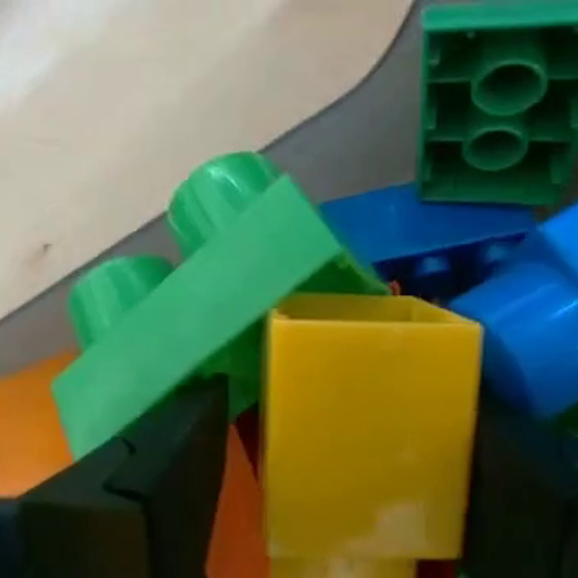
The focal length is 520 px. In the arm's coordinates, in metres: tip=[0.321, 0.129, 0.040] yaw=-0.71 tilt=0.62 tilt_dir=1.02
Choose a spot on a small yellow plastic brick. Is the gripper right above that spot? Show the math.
Small yellow plastic brick: at (373, 355)
Where the gripper would land: (317, 385)
Gap right in the picture: about 0.009 m
Gap up in the picture: about 0.001 m
Picture right, in the arm's axes = (cos(yaw), sin(yaw)) = (cos(-0.71), sin(-0.71)) = (0.758, -0.652)
Picture up, in the arm's axes = (-sin(yaw), cos(yaw)) = (0.652, 0.758)
Move = gap right * picture right + gap up * picture up = 0.009 * (0.758, -0.652) + 0.001 * (0.652, 0.758) = (0.007, -0.005) m
Target = tip + move = (0.321, 0.129) + (0.007, -0.005) = (0.328, 0.124) m
Distance to move = sqrt(0.007^2 + (-0.005)^2) = 0.009 m
Lined up (within 0.02 m)? 0.009 < 0.02, so yes
